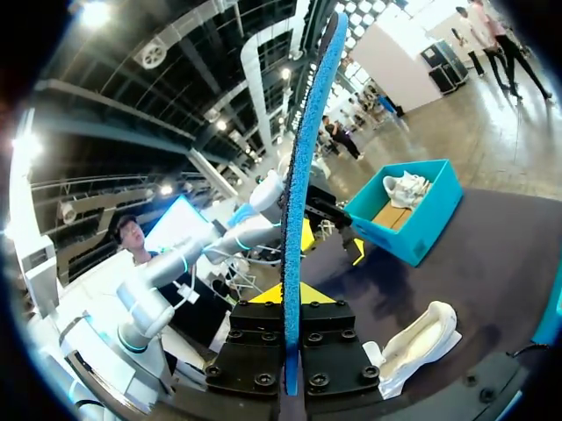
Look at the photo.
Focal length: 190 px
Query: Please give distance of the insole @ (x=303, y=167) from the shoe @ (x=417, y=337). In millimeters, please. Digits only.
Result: 373
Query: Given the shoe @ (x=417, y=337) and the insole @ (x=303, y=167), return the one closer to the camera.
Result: insole
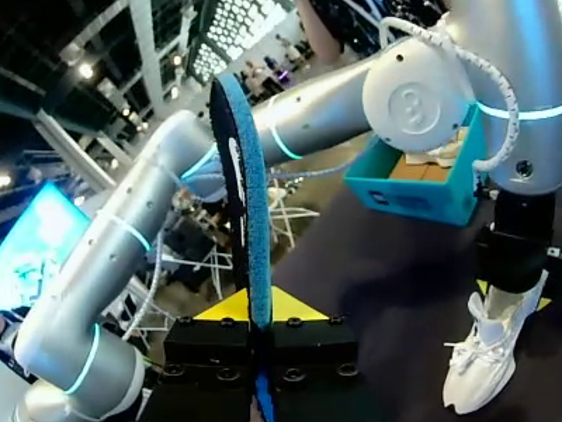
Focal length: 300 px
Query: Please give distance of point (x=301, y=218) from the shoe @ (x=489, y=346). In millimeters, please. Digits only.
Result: 2622
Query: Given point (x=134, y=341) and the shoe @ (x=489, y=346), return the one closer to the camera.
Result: shoe @ (x=489, y=346)
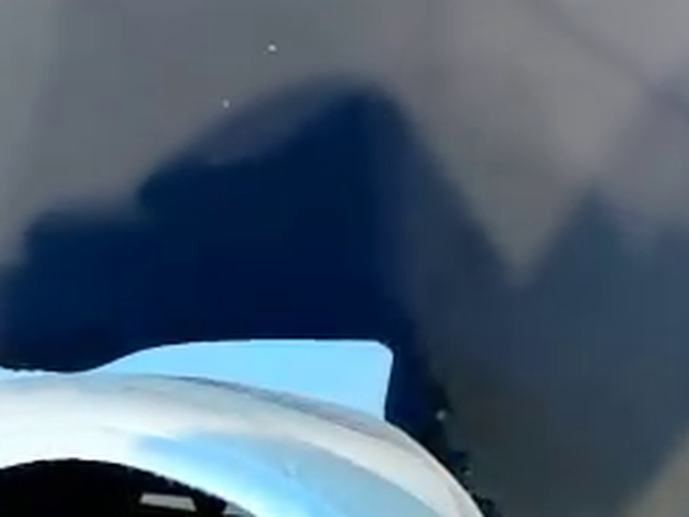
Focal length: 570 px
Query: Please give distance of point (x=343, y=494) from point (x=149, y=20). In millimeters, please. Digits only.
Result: 155
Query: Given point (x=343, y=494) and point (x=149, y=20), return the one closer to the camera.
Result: point (x=343, y=494)
